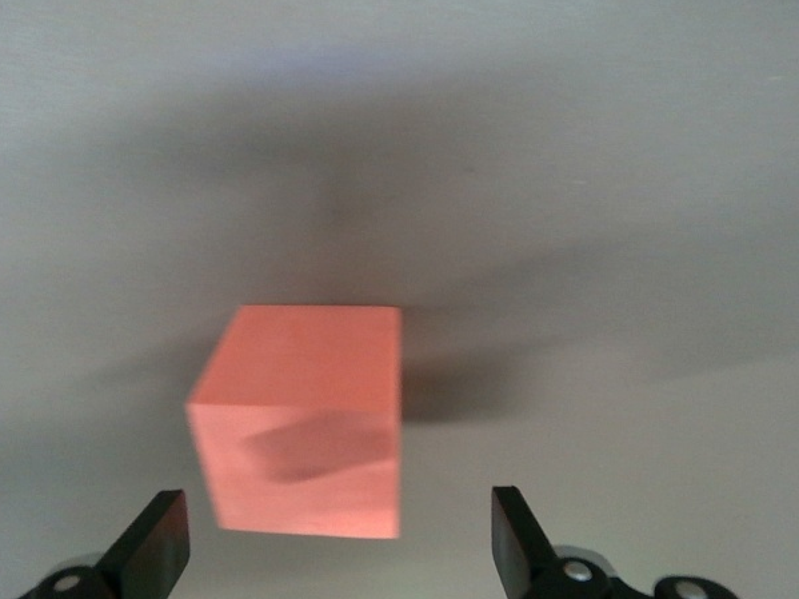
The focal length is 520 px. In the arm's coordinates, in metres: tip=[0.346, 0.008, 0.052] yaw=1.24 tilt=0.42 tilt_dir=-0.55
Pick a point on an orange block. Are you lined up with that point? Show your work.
Orange block: at (303, 418)
Where the gripper would land: (343, 481)
Gap right in the picture ≈ -0.011 m
Gap up in the picture ≈ 0.027 m
Picture right, in the arm's axes = (cos(yaw), sin(yaw)) = (cos(1.24), sin(1.24)) = (0.325, 0.946)
Picture up, in the arm's axes = (-sin(yaw), cos(yaw)) = (-0.946, 0.325)
Move = gap right · picture right + gap up · picture up = -0.011 · (0.325, 0.946) + 0.027 · (-0.946, 0.325) = (-0.029, -0.002) m
Target = tip + move = (0.346, 0.008) + (-0.029, -0.002) = (0.317, 0.006) m
Distance to move = √((-0.029)² + (-0.002)²) = 0.029 m
Lined up (within 0.02 m)? 0.029 ≥ 0.02, so no
